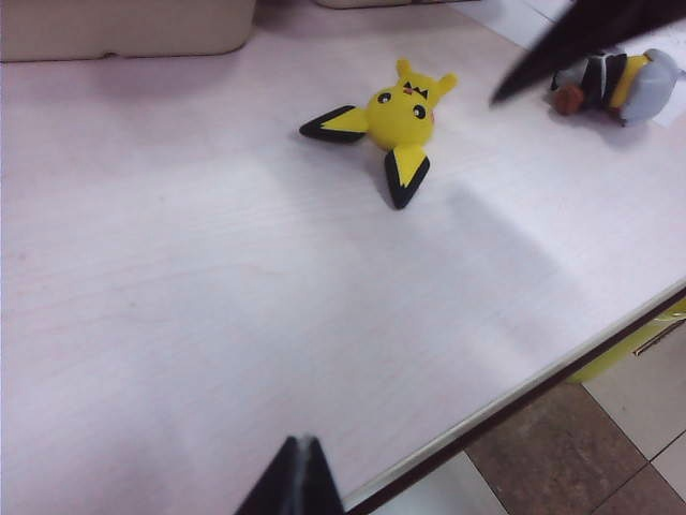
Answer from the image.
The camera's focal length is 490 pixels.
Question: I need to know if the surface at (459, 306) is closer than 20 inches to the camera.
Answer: yes

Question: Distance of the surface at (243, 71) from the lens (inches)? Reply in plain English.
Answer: The surface at (243, 71) has a depth from the camera of 10.7 inches.

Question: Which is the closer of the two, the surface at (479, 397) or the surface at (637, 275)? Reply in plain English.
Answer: Between the surface at (637, 275) and the surface at (479, 397), the nearer to the camera turns out to be the surface at (479, 397).

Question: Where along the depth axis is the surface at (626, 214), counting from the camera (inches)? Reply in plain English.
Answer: The distance from the camera to the surface at (626, 214) is 9.3 inches.

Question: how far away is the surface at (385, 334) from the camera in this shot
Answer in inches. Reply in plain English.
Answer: Along the camera's viewing axis, the surface at (385, 334) is 7.2 inches out.

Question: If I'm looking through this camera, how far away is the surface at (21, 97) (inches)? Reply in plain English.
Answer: The surface at (21, 97) sits 9.4 inches from the camera.

